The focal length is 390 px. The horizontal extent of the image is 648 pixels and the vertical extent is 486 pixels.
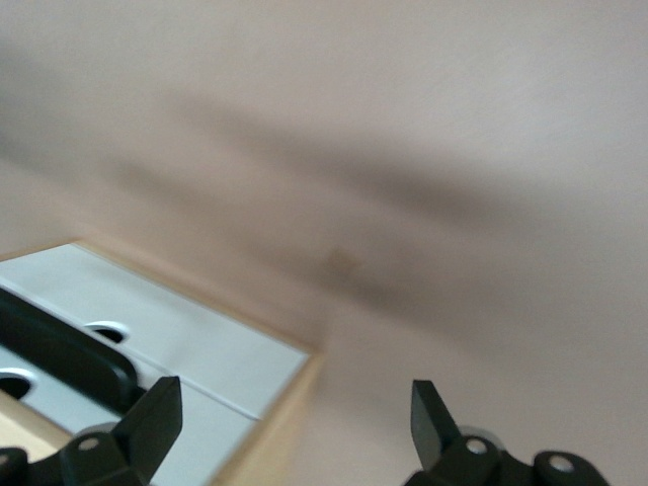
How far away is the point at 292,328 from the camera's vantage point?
404 millimetres

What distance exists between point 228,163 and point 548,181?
0.277 meters

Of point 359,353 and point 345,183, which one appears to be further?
point 359,353

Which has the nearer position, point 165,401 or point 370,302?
point 165,401

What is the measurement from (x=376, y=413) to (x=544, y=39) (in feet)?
1.160

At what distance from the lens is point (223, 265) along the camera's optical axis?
1.357ft

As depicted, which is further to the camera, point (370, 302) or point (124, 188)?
point (124, 188)

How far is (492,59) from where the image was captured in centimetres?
28.2

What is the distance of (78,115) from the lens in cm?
43.0

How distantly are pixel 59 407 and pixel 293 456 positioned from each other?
0.263m

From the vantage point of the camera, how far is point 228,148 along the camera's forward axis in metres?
0.376

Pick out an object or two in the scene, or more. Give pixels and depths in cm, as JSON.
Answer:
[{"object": "handle", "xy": [62, 348], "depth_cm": 29.2}]

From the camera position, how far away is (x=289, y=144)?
0.353 meters

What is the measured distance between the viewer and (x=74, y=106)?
1.406 feet

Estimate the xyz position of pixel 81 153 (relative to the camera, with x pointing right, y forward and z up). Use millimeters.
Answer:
(-279, 443, 104)

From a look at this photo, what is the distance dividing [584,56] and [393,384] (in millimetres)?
310

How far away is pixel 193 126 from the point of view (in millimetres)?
383

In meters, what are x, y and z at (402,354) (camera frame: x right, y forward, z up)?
(0.072, 0.369, -0.104)
